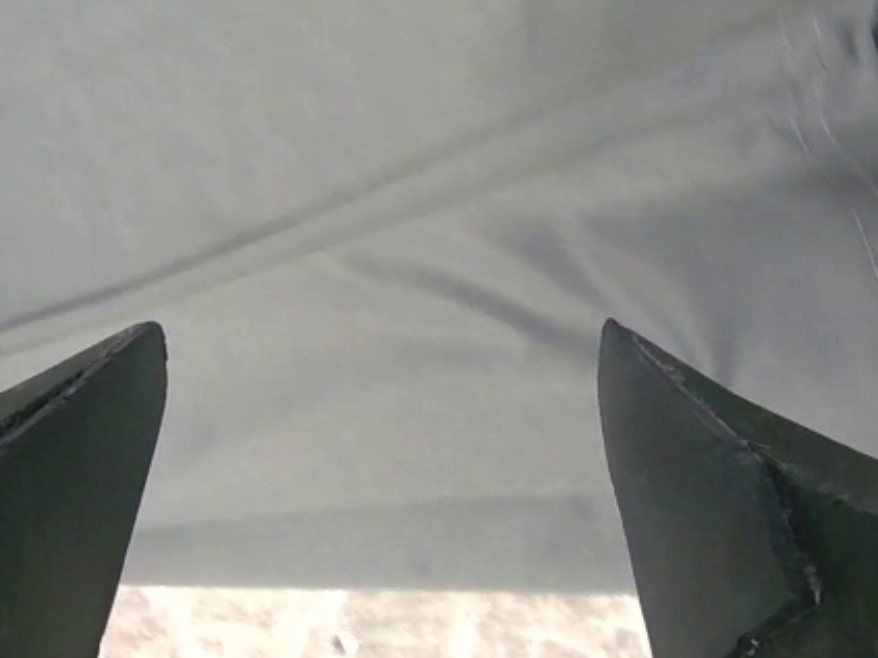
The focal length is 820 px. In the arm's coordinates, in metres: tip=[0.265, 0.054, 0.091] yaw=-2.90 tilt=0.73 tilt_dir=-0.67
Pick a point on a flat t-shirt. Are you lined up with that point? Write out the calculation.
Flat t-shirt: at (351, 59)
Where the gripper would land if lowered straight down: (543, 223)
Offset right in the picture ≈ -0.060 m
Offset up in the picture ≈ 0.041 m
Picture right, in the arm's axes = (cos(yaw), sin(yaw)) = (cos(-2.90), sin(-2.90)) = (-0.971, -0.239)
Picture up, in the arm's axes = (-sin(yaw), cos(yaw)) = (0.239, -0.971)
Move = offset right × picture right + offset up × picture up = -0.060 × (-0.971, -0.239) + 0.041 × (0.239, -0.971) = (0.068, -0.025) m
Target = tip + move = (0.265, 0.054) + (0.068, -0.025) = (0.333, 0.029) m
Length of the move = √(0.068² + (-0.025)²) = 0.072 m
Lined up (within 0.02 m)? 0.072 ≥ 0.02, so no
